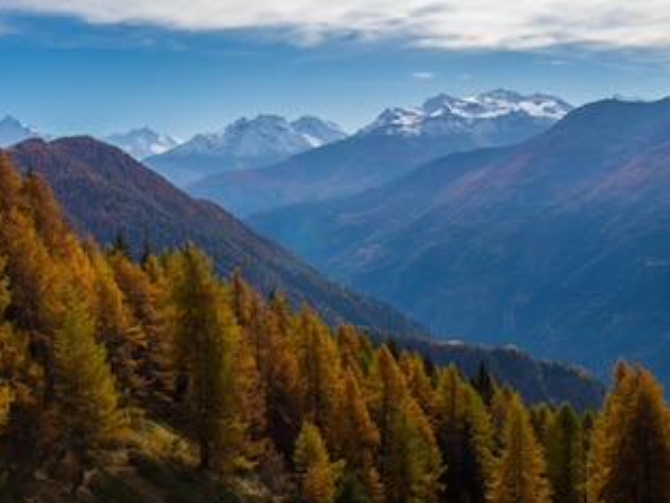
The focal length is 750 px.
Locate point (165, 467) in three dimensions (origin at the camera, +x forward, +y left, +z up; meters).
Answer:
(43.04, 9.97, -12.75)

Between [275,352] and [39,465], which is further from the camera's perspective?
[275,352]

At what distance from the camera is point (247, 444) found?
47649 millimetres

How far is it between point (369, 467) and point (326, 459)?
9.02 meters

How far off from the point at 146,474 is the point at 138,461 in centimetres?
126

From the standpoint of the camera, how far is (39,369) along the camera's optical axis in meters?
35.7

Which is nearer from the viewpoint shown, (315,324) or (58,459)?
(58,459)

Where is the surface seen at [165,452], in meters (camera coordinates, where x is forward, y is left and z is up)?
(45.45, 10.52, -12.52)

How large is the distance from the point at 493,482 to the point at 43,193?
40.8 m

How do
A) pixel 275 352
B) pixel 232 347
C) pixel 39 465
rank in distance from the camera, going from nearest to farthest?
pixel 39 465 < pixel 232 347 < pixel 275 352

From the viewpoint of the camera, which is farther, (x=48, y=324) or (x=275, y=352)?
(x=275, y=352)

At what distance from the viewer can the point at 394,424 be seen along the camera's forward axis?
2293 inches

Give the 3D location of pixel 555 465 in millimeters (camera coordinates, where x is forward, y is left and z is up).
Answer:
(64671, -18596, -18294)

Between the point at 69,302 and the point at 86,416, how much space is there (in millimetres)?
5806

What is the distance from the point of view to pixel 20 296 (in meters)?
40.1

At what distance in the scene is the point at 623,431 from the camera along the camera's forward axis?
51.1 m

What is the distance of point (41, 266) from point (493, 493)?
38278 millimetres

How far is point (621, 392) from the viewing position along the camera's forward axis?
51634mm

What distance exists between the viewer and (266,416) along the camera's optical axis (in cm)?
6022

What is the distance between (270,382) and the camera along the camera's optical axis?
59.6m

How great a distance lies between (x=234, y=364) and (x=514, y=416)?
2420 centimetres

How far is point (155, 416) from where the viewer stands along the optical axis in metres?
53.5

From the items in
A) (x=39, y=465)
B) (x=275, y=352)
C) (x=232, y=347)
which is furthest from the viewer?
(x=275, y=352)
